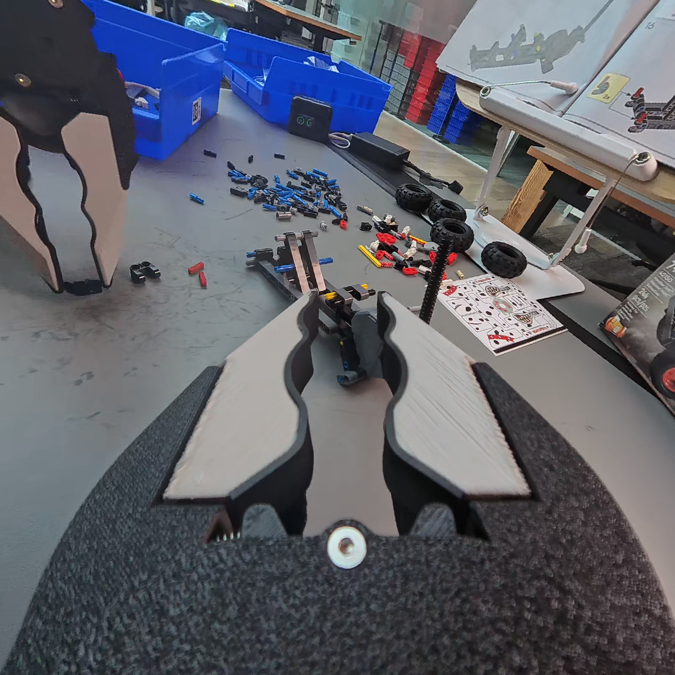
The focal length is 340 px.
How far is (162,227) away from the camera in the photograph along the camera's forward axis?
320mm

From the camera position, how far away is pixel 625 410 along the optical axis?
0.296 metres

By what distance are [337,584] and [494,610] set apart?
21 mm

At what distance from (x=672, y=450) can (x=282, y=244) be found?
0.397 metres

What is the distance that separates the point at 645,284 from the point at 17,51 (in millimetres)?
524

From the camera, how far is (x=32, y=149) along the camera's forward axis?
1.174 ft

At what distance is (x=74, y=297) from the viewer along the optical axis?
23.8 centimetres

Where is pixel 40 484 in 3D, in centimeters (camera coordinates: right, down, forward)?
(-13.3, 6.6, 15.9)

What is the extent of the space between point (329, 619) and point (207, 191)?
0.425 metres

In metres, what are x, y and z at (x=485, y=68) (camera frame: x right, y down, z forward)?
(0.183, -0.333, 0.401)

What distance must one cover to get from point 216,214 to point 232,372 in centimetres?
31.5

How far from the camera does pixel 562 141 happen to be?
1.145 ft

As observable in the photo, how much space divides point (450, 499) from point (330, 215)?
41.0 cm

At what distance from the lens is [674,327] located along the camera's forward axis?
1.018ft

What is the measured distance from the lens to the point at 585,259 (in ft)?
8.422

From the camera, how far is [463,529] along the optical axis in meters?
0.065

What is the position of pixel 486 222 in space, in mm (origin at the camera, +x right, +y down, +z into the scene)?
(241, -186, 531)

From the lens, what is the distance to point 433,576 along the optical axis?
0.049 meters
